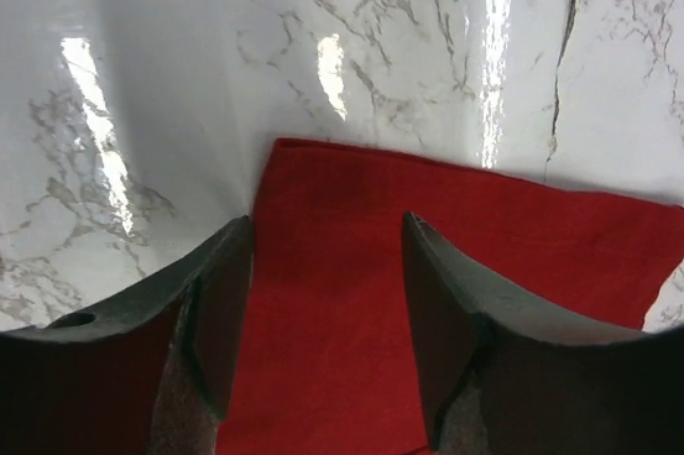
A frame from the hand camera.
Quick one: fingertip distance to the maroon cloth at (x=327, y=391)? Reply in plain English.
The maroon cloth at (x=327, y=391) is located 84 millimeters from the end effector's fingertips.
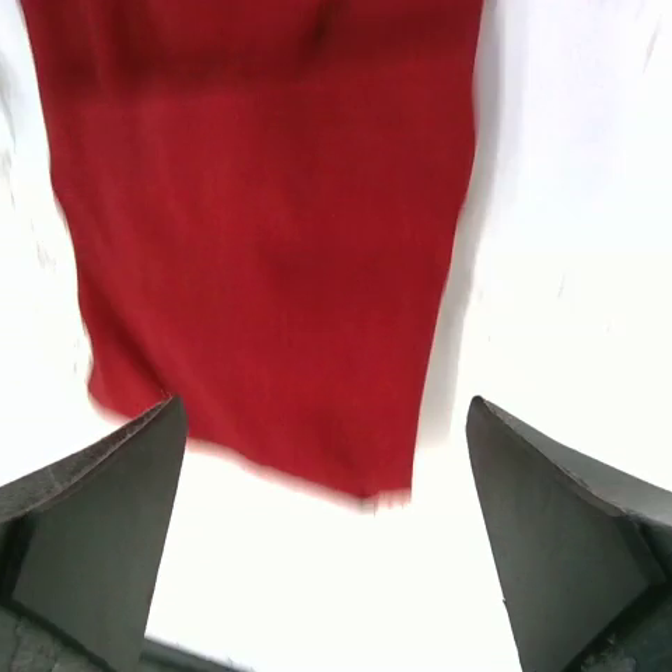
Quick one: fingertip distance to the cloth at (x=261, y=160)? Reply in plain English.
The cloth at (x=261, y=160) is located 144 millimeters from the end effector's fingertips.
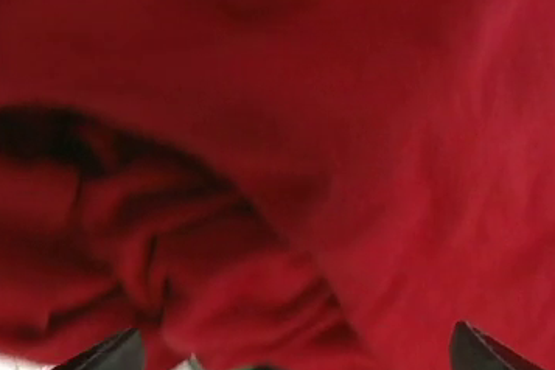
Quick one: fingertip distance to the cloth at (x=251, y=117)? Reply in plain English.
The cloth at (x=251, y=117) is located 61 millimeters from the end effector's fingertips.
